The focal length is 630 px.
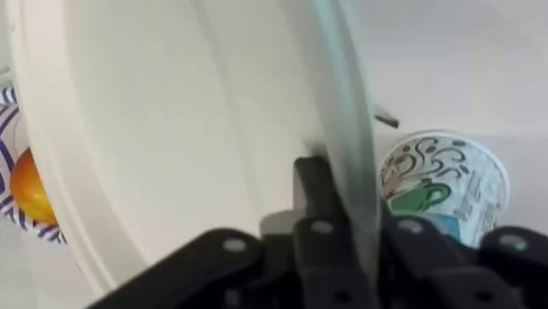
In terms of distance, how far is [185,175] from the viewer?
23.0 cm

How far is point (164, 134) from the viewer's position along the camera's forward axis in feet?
0.75

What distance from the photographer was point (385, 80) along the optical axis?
0.43 meters

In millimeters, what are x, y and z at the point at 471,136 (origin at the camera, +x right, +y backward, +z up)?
(130, -428, 12)

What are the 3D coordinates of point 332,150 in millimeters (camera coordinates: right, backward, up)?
(13, -141, 1)

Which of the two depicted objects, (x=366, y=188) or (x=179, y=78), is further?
(x=179, y=78)

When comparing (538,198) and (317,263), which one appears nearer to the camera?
(317,263)

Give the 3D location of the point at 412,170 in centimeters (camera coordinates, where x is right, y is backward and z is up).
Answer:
(8.7, -40.8, -1.0)

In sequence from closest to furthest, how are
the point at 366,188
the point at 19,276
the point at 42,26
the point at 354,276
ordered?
the point at 354,276
the point at 366,188
the point at 42,26
the point at 19,276

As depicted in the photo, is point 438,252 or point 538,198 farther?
point 538,198

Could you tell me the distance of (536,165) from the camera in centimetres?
42.5

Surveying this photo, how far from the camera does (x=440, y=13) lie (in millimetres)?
395

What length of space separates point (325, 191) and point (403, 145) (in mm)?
296

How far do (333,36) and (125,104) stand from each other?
0.399 ft

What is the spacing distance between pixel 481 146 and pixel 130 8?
0.29 meters

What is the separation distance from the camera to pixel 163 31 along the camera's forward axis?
0.20 m

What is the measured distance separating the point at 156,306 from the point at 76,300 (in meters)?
0.59

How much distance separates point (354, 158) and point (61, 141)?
15.1 centimetres

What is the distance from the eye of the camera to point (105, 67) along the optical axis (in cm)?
22.8

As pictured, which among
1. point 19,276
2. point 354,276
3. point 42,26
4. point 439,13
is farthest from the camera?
point 19,276

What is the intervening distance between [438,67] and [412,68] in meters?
0.02

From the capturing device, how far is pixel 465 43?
0.40 m

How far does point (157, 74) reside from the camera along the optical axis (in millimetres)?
216
